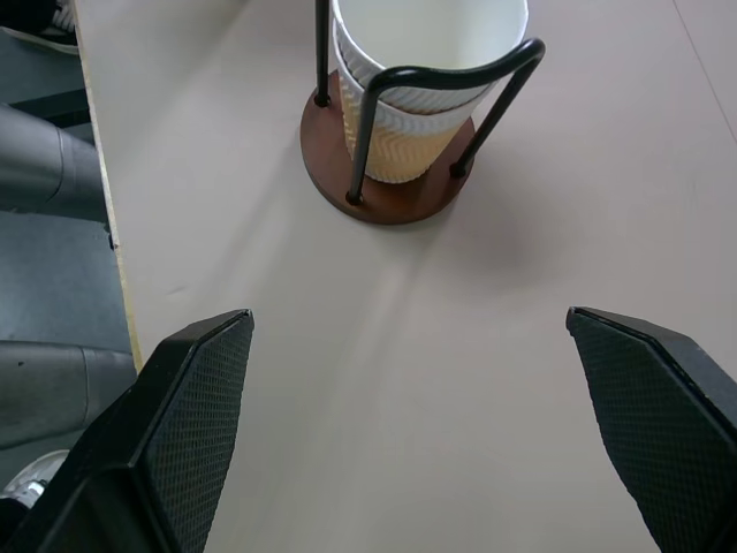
Question: Does the point at [700, 494] appear deeper in the image than the point at [339, 59]?
Answer: nope

Question: Does the point at [90, 62] appear deeper in the image than the point at [714, 504]?
Answer: yep

Question: Can you tell if the point at [576, 252] is more than 0.51 m away from the camera?
Answer: nope

Question: What is the true 3D distance from the point at [90, 62] to the point at [226, 70]?
Answer: 0.077 m

Question: I want to know how far the point at [339, 59] is from the point at [219, 32].
Answer: 0.142 m

Question: In this picture, how far from the camera is the point at [219, 32]?
Answer: 0.281 m

Question: Find the distance between the point at [226, 70] and the camera.
Answer: 0.278 m

